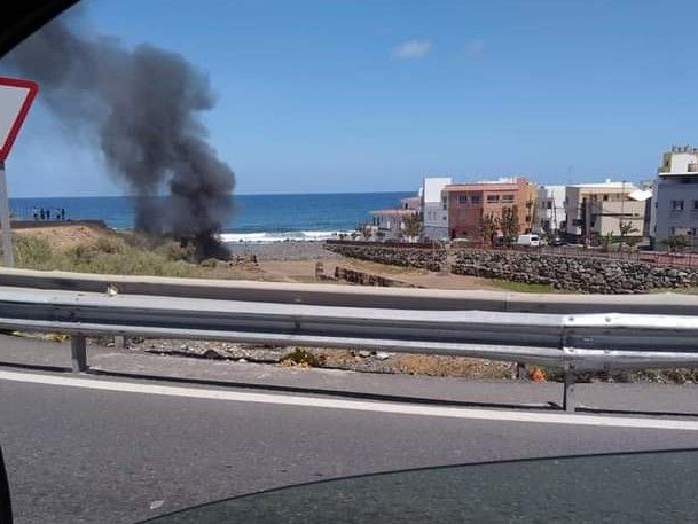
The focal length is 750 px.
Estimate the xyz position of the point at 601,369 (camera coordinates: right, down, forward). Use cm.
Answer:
(168, 72, 508)

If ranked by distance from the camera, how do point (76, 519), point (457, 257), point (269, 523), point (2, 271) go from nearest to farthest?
point (269, 523) < point (76, 519) < point (2, 271) < point (457, 257)

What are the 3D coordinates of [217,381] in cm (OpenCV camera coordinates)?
(-101, 92, 576)

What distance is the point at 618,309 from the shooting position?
5.52m

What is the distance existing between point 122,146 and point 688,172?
56545mm

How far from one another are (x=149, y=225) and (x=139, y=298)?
56314 millimetres

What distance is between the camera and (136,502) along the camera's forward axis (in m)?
3.61

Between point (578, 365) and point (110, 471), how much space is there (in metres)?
3.00

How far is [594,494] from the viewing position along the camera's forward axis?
2.19 m

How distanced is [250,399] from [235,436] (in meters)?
0.73

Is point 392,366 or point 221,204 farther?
point 221,204

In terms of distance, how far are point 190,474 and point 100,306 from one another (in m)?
2.28

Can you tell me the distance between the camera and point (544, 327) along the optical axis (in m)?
5.03

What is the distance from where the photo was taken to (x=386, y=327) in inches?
210

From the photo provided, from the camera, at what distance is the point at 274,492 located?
2.22 meters

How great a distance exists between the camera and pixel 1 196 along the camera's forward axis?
23.6 feet

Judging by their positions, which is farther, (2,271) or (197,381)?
(2,271)

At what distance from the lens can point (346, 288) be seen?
6025 millimetres

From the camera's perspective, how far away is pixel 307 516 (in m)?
2.08

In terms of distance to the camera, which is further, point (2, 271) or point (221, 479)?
point (2, 271)

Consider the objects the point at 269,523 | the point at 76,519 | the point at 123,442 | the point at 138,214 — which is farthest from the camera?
the point at 138,214

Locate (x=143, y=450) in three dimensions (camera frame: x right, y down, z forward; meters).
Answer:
(-1.18, 1.08, 4.31)

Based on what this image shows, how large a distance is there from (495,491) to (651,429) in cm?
280
